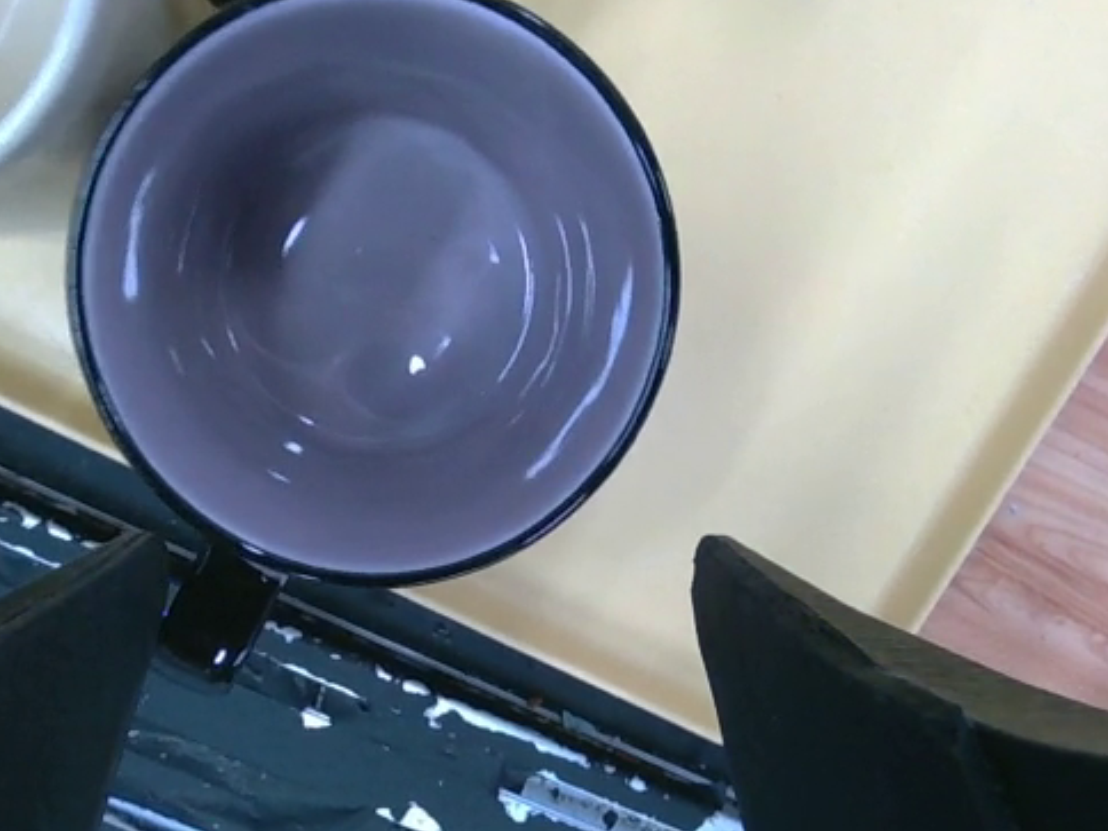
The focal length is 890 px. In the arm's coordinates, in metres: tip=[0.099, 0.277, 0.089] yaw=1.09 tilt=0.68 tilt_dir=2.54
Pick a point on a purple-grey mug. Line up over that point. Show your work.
Purple-grey mug: at (404, 143)
Going straight down, the gripper lands at: (426, 562)
Gap right in the picture ≈ -0.003 m
Gap up in the picture ≈ 0.070 m
Picture right, in the arm's axes = (cos(yaw), sin(yaw)) = (cos(1.09), sin(1.09)) = (0.462, 0.887)
Picture up, in the arm's axes = (-sin(yaw), cos(yaw)) = (-0.887, 0.462)
Move = gap right · picture right + gap up · picture up = -0.003 · (0.462, 0.887) + 0.070 · (-0.887, 0.462) = (-0.063, 0.030) m
Target = tip + move = (0.099, 0.277) + (-0.063, 0.030) = (0.036, 0.307) m
Length of the move = √((-0.063)² + 0.030²) = 0.070 m
Lined up before the move (within 0.02 m)? 0.070 ≥ 0.02, so no
